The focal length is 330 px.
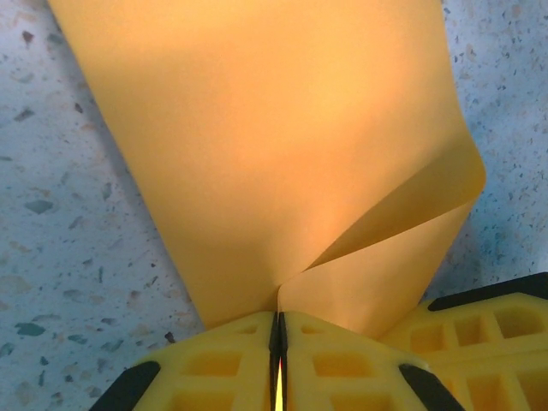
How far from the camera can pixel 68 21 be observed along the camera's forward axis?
2.41 inches

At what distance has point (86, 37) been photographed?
0.063 m

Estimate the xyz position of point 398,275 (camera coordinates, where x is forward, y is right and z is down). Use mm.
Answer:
(106, 40, 22)

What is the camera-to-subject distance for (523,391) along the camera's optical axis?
75 mm

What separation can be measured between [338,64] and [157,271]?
0.069 meters

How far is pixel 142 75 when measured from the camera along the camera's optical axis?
6.8cm

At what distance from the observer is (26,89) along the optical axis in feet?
0.204

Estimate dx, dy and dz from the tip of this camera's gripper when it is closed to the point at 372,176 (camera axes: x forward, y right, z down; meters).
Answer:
(0.005, 0.027, -0.043)

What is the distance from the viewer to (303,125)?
8.6cm

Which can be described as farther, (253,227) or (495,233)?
(495,233)

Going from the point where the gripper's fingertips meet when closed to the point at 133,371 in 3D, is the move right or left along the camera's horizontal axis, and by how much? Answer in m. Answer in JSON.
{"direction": "left", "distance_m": 0.027}

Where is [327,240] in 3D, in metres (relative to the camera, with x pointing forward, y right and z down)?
(0.096, 0.015, 0.010)

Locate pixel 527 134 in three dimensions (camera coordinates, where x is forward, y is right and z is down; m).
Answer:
(0.123, 0.095, -0.026)

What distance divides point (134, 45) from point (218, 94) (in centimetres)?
1.9

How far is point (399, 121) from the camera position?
9.8cm

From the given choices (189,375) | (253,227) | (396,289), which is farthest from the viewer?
(396,289)

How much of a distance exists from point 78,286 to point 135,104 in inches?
1.62

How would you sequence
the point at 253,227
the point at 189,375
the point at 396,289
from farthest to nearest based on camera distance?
1. the point at 396,289
2. the point at 253,227
3. the point at 189,375

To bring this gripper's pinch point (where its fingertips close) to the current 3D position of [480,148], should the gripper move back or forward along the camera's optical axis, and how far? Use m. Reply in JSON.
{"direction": "forward", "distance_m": 0.021}

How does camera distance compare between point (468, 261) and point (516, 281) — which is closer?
point (516, 281)

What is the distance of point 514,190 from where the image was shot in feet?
0.413

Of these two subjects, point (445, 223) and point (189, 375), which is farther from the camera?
point (445, 223)

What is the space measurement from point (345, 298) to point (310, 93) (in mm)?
60

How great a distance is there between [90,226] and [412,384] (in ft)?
0.228

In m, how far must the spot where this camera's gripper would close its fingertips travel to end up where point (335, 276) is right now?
0.022

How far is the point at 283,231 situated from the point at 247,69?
41mm

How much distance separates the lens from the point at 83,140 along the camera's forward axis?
6.7cm
